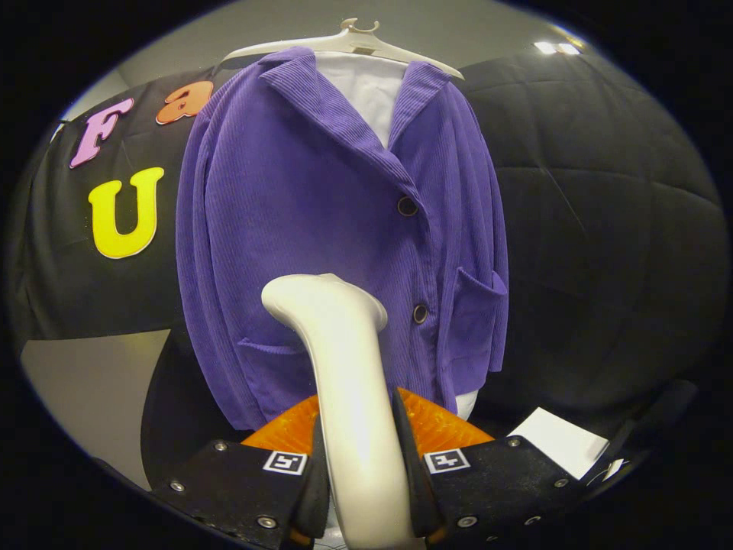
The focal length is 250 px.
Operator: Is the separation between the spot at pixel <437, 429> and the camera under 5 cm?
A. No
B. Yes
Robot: A
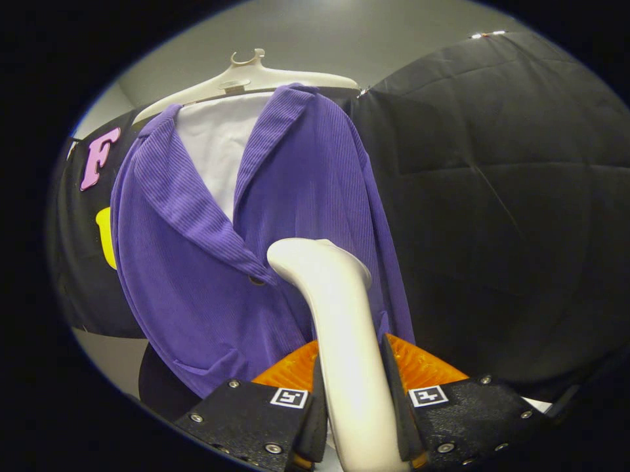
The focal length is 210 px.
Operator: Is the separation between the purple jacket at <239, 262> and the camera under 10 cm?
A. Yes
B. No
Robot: B
